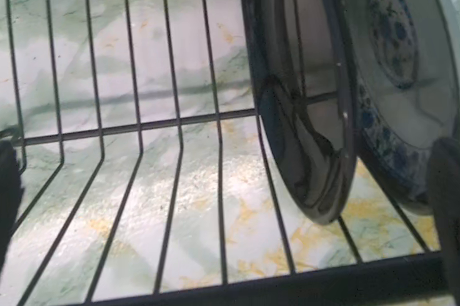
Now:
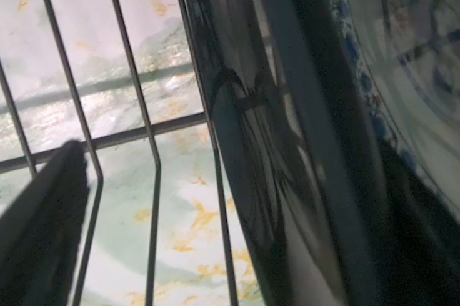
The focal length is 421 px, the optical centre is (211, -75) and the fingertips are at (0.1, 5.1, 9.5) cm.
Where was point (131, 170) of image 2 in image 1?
[198, 160]
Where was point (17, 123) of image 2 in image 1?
[134, 102]
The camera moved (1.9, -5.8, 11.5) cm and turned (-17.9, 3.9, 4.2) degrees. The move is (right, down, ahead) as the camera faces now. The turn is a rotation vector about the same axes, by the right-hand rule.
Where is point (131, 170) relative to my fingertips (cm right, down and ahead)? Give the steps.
Same point in image 1: (198, 160)
Lens distortion: small
With the camera's turn undone = (198, 160) rotated by (17.9, -3.9, -4.2) degrees = (183, 11)
Shift in y = 11 - 170 = -159 px
Pixels from centre = 11 - (-75) = 86 px
Depth = (focal length * move down - pixels from centre * move ahead) / shift = (421 * (-5.8) - 86 * 11.5) / (-159) = (-2441.8 - 989) / (-159) = -3430.8 / (-159) = 21.6 cm
Right of the camera ~ -4.1 cm
Down from the camera ~ 11.8 cm
Offset = (right, down, depth) - fingertips = (-4.1, 11.8, 21.6) - (0.1, 5.1, 9.5) = (-4.2, 6.7, 12.1) cm
Would the fingertips close on that exact spot? no
